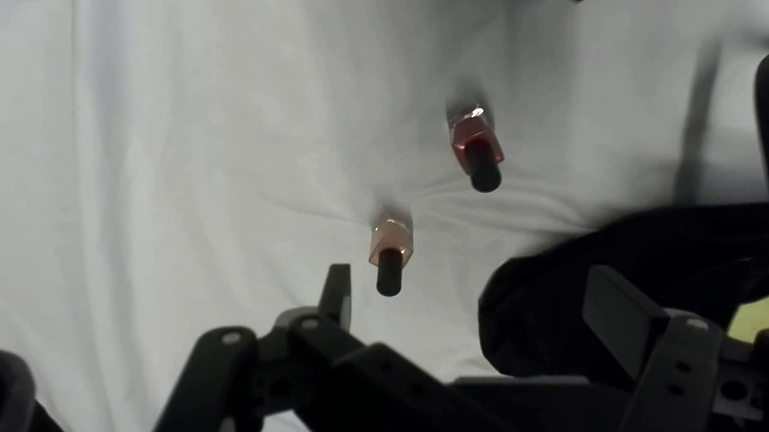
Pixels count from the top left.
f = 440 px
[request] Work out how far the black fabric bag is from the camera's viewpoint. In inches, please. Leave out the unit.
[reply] 11.5
